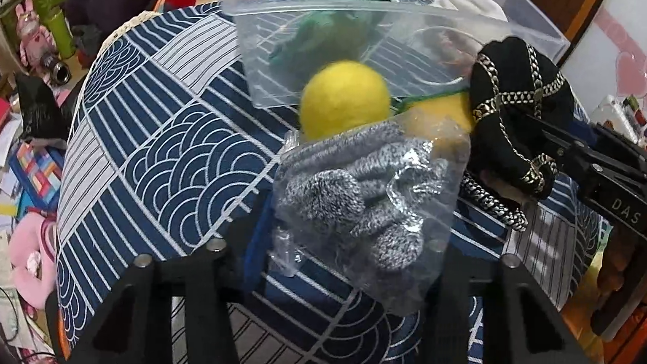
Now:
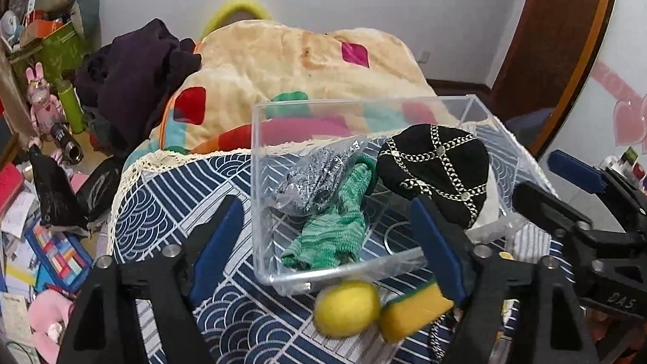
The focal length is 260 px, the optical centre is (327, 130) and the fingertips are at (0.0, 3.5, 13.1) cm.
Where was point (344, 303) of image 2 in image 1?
[341, 76]
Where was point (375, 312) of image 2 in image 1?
[384, 98]
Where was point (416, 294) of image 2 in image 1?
[438, 97]
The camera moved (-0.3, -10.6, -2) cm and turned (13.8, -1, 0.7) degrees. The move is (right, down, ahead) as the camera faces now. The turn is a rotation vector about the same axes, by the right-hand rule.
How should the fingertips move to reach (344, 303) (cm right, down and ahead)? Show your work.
Match in image 1: (341, 76)
Lens distortion: too large to triangulate
Estimated depth ≈ 13.8 cm
Right of the camera ≈ 1.1 cm
Down from the camera ≈ 11.0 cm
From the fingertips = (right, down, depth) - fingertips = (1.1, 11.0, 13.8) - (0.0, 3.5, 13.1) = (1.1, 7.5, 0.7) cm
Between the fingers? no
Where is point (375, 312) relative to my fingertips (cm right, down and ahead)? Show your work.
Match in image 1: (384, 98)
Lens distortion: too large to triangulate
Estimated depth ≈ 14.2 cm
Right of the camera ≈ 3.2 cm
Down from the camera ≈ 12.3 cm
From the fingertips = (right, down, depth) - fingertips = (3.2, 12.3, 14.2) - (0.0, 3.5, 13.1) = (3.2, 8.8, 1.1) cm
Between the fingers? no
